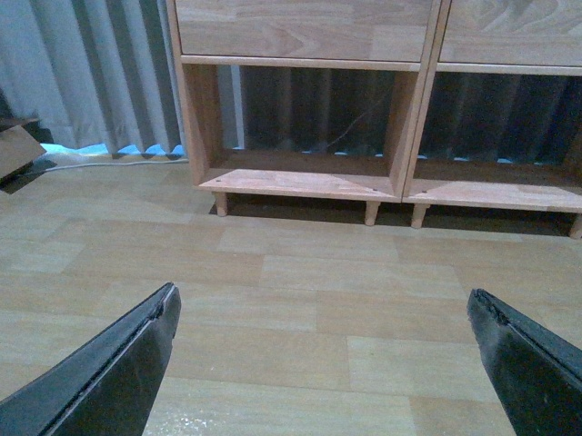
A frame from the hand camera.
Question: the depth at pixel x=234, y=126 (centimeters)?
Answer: The camera is 126.2 cm from pixel x=234, y=126.

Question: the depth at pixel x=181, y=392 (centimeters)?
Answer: The camera is 64.7 cm from pixel x=181, y=392.

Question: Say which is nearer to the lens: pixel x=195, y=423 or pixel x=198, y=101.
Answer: Should be pixel x=195, y=423.

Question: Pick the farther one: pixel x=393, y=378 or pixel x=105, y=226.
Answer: Pixel x=105, y=226, I'd say.

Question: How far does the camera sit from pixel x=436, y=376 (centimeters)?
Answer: Approximately 68.4 cm.

